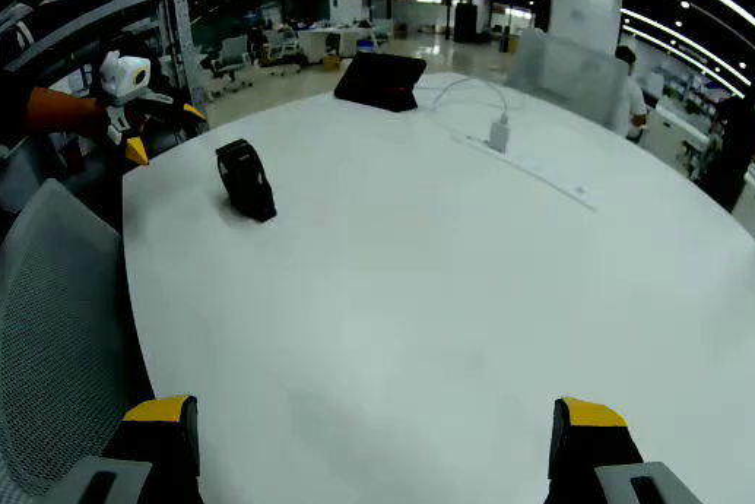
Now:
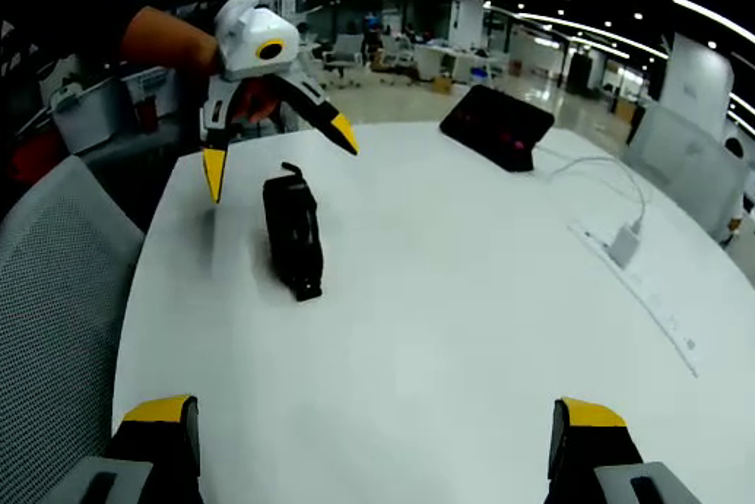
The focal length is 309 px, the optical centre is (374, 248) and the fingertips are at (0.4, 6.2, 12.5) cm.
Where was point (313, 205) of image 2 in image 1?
[256, 156]
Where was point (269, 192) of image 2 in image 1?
[221, 156]
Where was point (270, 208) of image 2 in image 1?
[226, 165]
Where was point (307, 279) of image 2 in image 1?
[264, 206]
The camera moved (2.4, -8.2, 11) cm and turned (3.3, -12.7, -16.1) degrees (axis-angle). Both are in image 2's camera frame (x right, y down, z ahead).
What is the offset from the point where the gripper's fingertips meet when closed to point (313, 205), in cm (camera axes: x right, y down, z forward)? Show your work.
Match in image 1: (256, 156)
Lens distortion: too large to triangulate
Estimated depth ≈ 28.1 cm
Right of the camera ≈ -5.7 cm
Down from the camera ≈ -4.0 cm
Offset = (right, down, depth) - fingertips = (-5.7, -4.0, 28.1) - (0.4, 6.2, 12.5) = (-6.1, -10.2, 15.6) cm
Would closing now pinch that exact spot? no
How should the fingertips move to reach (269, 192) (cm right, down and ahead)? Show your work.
Match in image 1: (221, 156)
Lens distortion: too large to triangulate
Estimated depth ≈ 27.5 cm
Right of the camera ≈ -9.8 cm
Down from the camera ≈ -5.3 cm
Offset = (right, down, depth) - fingertips = (-9.8, -5.3, 27.5) - (0.4, 6.2, 12.5) = (-10.2, -11.5, 15.0) cm
Would closing now pinch that exact spot? no
